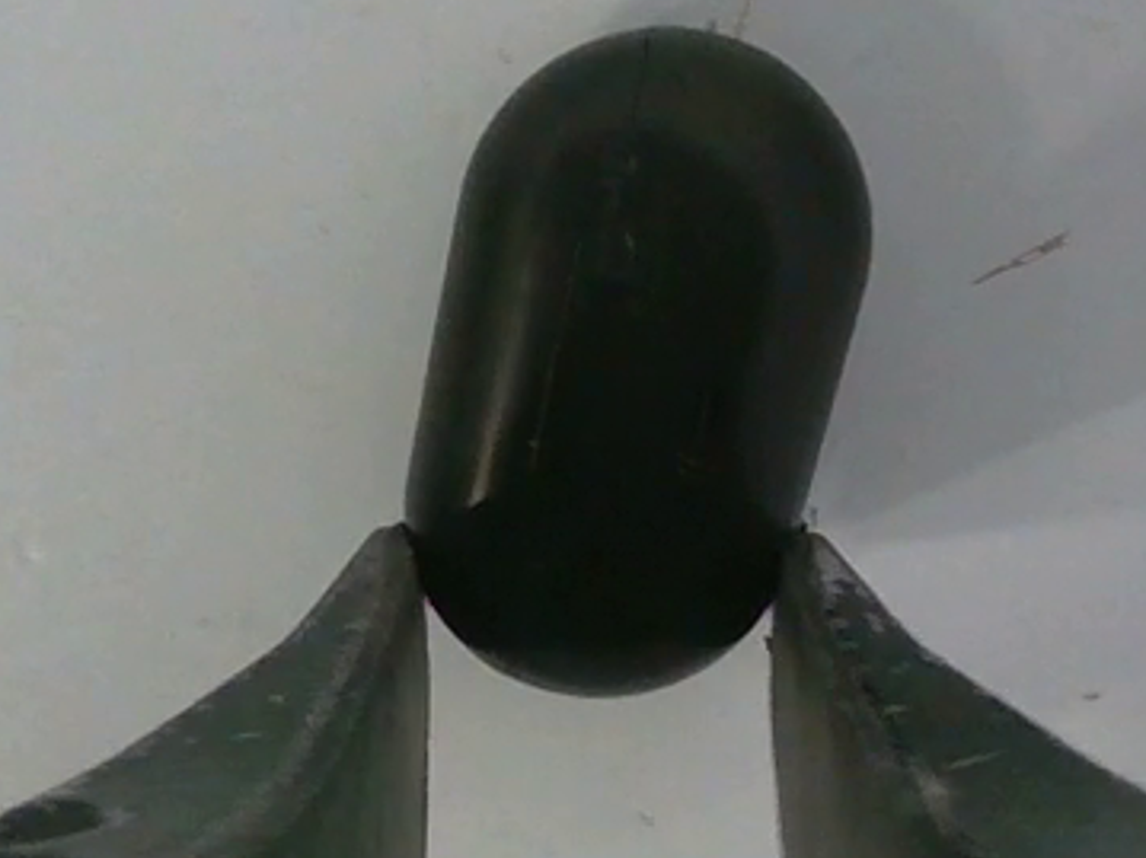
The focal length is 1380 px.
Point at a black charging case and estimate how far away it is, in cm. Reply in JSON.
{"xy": [640, 397], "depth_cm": 12.6}
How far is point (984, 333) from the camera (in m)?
0.150
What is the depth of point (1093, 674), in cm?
16.3
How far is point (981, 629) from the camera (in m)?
0.161
